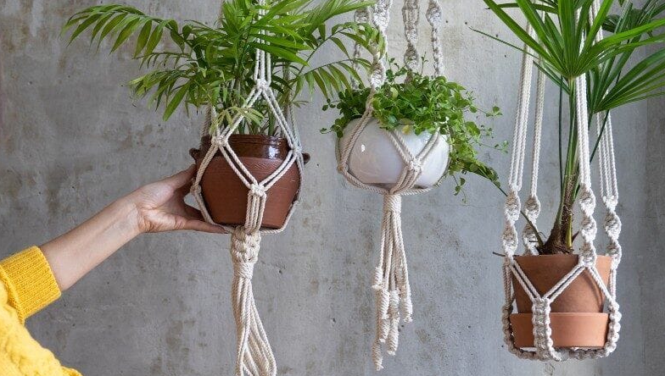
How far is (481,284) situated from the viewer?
237 cm

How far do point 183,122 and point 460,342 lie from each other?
93 centimetres

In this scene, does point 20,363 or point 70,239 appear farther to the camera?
point 70,239

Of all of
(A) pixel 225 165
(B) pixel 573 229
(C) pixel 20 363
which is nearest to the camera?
(C) pixel 20 363

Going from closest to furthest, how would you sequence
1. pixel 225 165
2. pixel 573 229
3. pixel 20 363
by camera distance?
pixel 20 363, pixel 225 165, pixel 573 229

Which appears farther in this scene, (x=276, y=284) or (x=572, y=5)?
(x=276, y=284)

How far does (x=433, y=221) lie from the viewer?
236 cm

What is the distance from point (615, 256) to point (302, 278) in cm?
84

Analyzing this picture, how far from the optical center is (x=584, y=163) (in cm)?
170

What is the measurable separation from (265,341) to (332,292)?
0.61m

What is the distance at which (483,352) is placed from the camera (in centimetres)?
236

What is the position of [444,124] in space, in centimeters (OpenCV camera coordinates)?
(21, -12, 167)

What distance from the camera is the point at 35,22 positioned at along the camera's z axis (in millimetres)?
2235

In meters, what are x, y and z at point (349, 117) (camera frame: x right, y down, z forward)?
(0.03, -0.14, 1.70)

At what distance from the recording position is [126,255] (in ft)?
7.32

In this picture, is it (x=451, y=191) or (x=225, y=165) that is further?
(x=451, y=191)

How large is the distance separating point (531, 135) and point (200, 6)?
3.10 feet

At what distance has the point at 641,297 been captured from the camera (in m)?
2.41

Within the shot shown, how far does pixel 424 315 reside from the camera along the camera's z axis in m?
2.33

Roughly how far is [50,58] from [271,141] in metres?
0.91

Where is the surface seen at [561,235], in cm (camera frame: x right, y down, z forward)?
(45, 9, 179)

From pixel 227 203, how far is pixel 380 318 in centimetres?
38

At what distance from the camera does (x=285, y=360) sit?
7.45 feet
